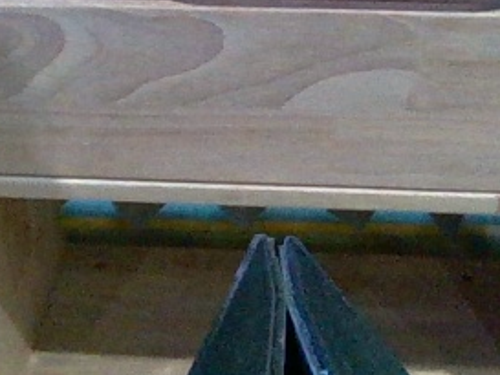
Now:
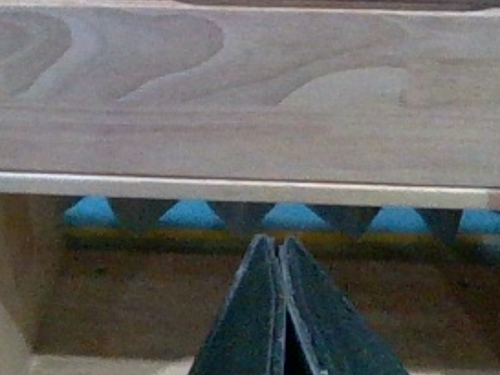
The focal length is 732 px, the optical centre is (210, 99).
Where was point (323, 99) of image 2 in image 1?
[327, 102]
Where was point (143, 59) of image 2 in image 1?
[140, 61]
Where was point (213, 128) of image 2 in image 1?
[213, 132]
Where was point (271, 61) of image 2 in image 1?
[274, 63]
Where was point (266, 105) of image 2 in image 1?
[268, 108]
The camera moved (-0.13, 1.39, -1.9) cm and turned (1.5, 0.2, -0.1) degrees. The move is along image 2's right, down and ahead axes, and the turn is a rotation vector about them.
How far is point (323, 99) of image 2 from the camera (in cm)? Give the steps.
Match in image 1: (327, 102)
Lens distortion: small
Corrected for the turn = (327, 102) rotated by (-1.5, -0.2, 0.1) degrees = (324, 121)
Disparity in y = 121 - 99 = 22 px
Pixels from centre = 121 - 99 = 22 px
Depth = (focal length · move down - pixels from centre · move ahead) / disparity = (732 · 1.39 - 22 · (-1.9)) / 22 = (1017.48 - (-41.8)) / 22 = 1059.28 / 22 = 48.1 cm
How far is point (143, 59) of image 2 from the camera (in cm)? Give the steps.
Match in image 1: (140, 61)
Lens distortion: small
Corrected for the turn = (140, 61) rotated by (-1.5, -0.2, 0.1) degrees = (138, 80)
Disparity in y = 80 - 59 = 21 px
Pixels from centre = 80 - 99 = -19 px
Depth = (focal length · move down - pixels from centre · move ahead) / disparity = (732 · 1.39 - (-19) · (-1.9)) / 21 = (1017.48 - 36.1) / 21 = 981.38 / 21 = 46.7 cm
